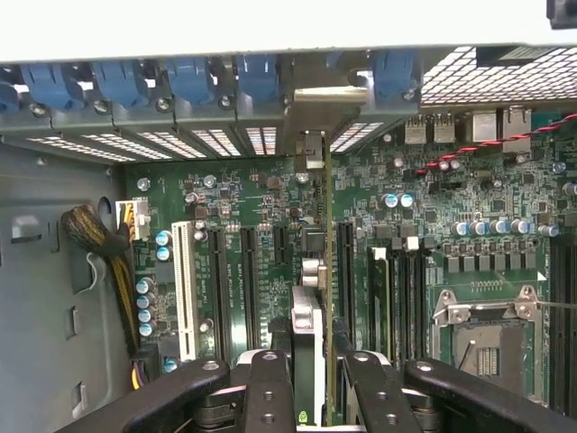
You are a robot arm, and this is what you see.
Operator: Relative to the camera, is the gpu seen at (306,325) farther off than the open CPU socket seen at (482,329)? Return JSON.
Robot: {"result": false}
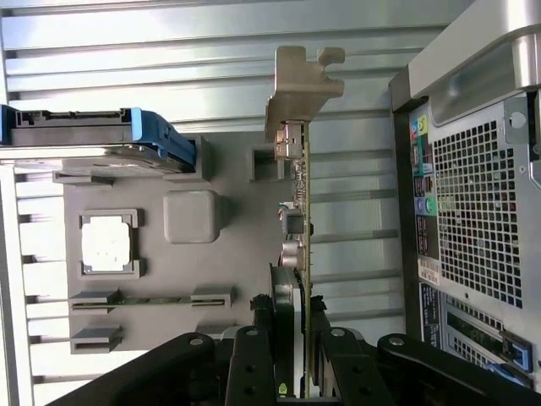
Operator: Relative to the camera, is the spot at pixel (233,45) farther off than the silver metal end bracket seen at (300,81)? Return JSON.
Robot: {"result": true}
